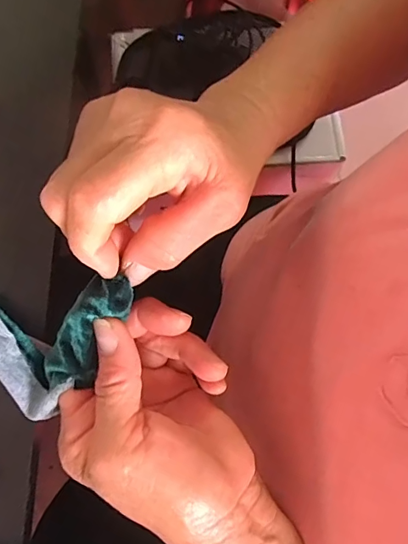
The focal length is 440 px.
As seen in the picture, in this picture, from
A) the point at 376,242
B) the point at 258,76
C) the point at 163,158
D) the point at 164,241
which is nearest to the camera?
the point at 163,158

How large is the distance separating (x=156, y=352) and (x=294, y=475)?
0.10 metres

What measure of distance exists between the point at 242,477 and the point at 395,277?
0.396 feet

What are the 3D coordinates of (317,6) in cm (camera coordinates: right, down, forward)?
(7.0, -16.6, 27.6)

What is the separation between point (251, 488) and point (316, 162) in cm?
50.0

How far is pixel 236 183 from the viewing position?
194 millimetres

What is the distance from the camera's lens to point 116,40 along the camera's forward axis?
0.64 metres

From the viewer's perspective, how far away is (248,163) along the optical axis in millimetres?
209

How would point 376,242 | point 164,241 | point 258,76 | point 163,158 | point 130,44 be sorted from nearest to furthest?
1. point 163,158
2. point 164,241
3. point 376,242
4. point 258,76
5. point 130,44

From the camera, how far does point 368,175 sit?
243 mm

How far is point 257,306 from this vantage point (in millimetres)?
318

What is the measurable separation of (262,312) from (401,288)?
11.5 centimetres

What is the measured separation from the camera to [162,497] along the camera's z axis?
0.19 metres

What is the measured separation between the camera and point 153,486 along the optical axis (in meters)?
0.19

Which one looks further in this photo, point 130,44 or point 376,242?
point 130,44

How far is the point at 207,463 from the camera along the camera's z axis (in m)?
0.21

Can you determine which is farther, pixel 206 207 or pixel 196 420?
pixel 196 420

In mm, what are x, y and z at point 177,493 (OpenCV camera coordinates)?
(-12, 98, 193)

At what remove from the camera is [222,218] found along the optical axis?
0.20 metres

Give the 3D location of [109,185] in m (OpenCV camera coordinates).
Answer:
(-0.037, -0.034, 0.171)

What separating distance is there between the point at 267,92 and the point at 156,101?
90 mm

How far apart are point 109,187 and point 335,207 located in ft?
0.44
